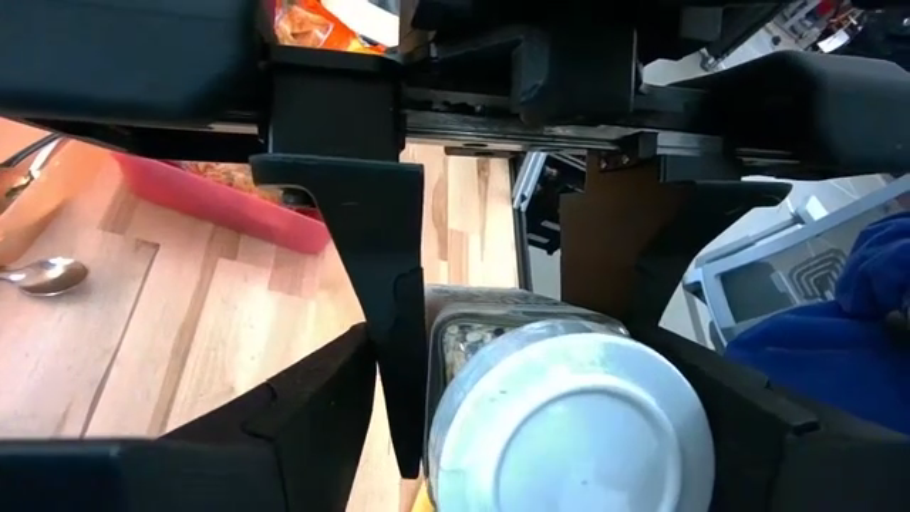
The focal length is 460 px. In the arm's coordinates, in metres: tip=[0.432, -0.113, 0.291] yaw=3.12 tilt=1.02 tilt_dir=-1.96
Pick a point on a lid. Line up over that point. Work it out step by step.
Lid: at (579, 434)
Spot straight below the gripper: (501, 340)
Offset right in the image ~ -0.008 m, ignoring height (the point only appears right of the landing spot because of the viewpoint)
Offset up in the image ~ -0.028 m
Image right, in the arm's axes = (cos(yaw), sin(yaw)) = (cos(3.12), sin(3.12)) = (-1.000, 0.022)
Image up, in the arm's axes = (-sin(yaw), cos(yaw)) = (-0.022, -1.000)
Move = offset right * image right + offset up * image up = -0.008 * (-1.000, 0.022) + (-0.028) * (-0.022, -1.000) = (0.009, 0.028) m
Target = tip + move = (0.432, -0.113) + (0.009, 0.028) = (0.441, -0.085) m
Length of the move = sqrt(0.009**2 + 0.028**2) = 0.029 m
Already lined up (within 0.02 m)? 0.029 >= 0.02, so no
